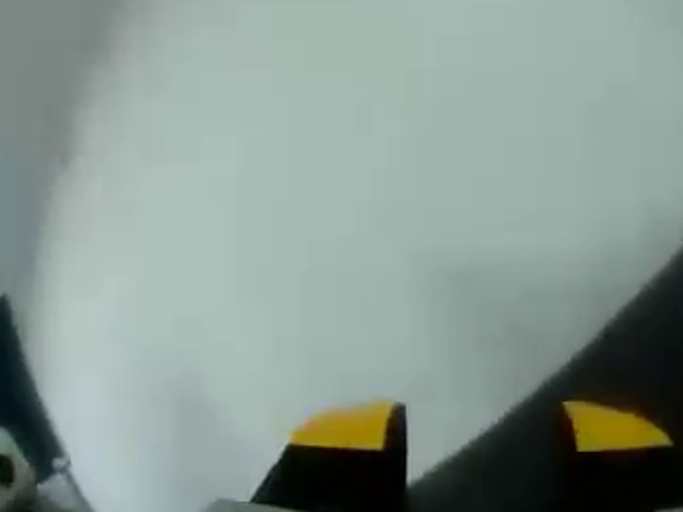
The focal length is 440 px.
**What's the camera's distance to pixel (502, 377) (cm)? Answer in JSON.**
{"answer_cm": 61.2}

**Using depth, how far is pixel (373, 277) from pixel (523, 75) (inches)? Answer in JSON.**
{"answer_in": 15.6}

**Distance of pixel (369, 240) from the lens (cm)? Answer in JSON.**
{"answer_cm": 72.0}

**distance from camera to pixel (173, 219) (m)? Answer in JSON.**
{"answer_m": 1.029}

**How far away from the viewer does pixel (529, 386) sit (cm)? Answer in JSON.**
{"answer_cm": 58.9}

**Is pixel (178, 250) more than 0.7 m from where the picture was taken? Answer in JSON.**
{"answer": true}

